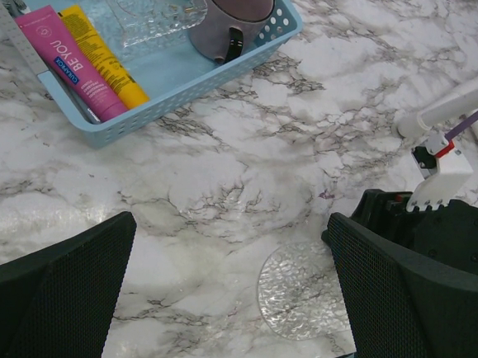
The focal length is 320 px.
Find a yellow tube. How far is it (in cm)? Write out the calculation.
Position in the image: (103, 55)
Opposite edges: (92, 64), (110, 50)
Apparent size = √((110 − 92)² + (64 − 50)²) = 23 px
True size ≈ 2.6 cm
Distance = focal length × true size / apparent size = 320 × 2.6 / 23 = 36.2 cm
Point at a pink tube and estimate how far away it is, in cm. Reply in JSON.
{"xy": [62, 59], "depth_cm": 32.1}
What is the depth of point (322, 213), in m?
0.45
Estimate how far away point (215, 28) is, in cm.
37.0
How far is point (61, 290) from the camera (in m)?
0.09
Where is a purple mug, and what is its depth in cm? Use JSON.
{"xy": [235, 11], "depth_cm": 35.4}
